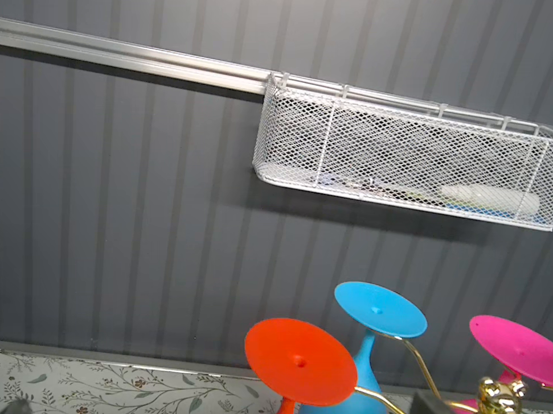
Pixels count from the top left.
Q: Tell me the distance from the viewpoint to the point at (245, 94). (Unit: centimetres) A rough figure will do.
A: 55 centimetres from the camera.
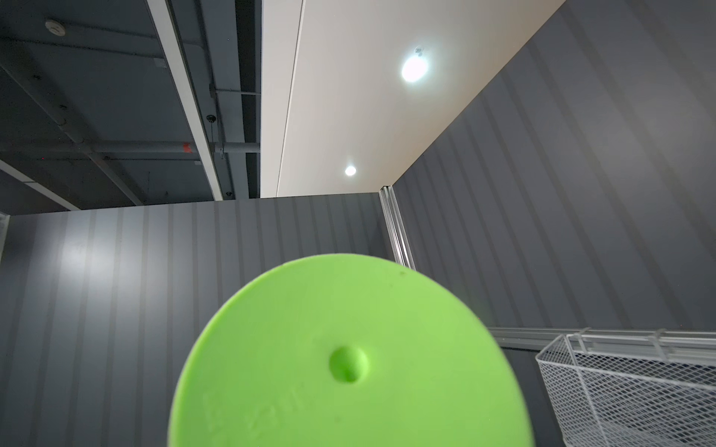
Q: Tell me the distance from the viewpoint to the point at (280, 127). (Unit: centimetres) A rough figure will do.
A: 64 centimetres from the camera.
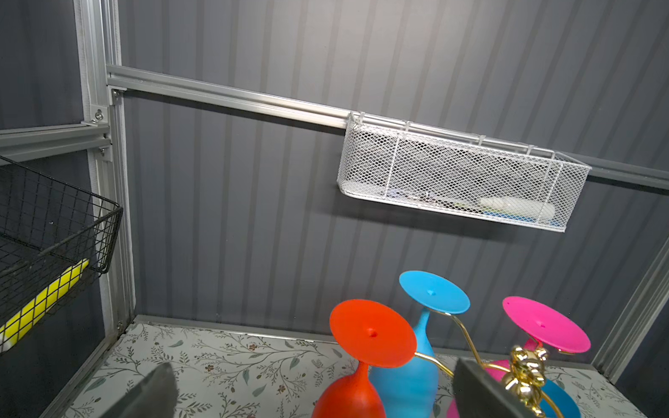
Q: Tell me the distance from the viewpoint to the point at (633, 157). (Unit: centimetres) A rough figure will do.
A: 62 centimetres from the camera.
